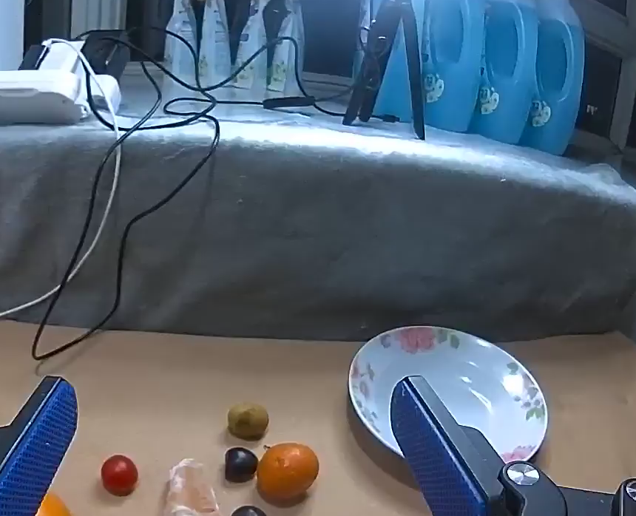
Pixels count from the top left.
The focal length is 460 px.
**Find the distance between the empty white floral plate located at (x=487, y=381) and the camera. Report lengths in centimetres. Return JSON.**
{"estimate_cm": 40.0}

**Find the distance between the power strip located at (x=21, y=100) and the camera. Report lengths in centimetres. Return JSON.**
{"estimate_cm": 31.0}

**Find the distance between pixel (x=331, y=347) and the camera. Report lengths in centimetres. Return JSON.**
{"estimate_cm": 44.0}

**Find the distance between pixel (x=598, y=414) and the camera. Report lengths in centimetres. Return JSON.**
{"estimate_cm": 38.5}

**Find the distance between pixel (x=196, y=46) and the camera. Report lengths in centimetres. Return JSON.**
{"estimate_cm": 74.7}

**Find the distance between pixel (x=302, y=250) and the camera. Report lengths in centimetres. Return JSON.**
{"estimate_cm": 39.6}

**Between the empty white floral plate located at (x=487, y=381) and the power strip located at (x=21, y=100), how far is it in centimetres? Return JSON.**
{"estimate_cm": 48.9}

